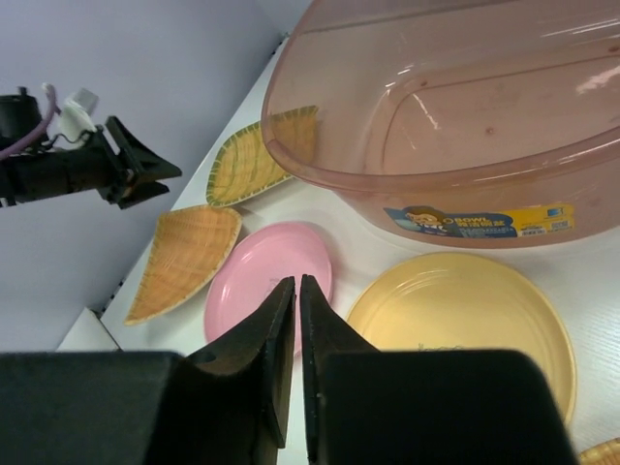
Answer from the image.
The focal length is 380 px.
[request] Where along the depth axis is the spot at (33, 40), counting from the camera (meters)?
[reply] 0.597 m
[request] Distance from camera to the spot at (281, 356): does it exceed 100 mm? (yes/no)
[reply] no
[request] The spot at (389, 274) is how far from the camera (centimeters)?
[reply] 38.6 cm
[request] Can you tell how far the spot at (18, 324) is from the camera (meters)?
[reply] 0.684 m
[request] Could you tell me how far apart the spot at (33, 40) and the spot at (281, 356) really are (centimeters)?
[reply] 75.2 cm
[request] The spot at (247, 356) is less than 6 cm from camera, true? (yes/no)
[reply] no
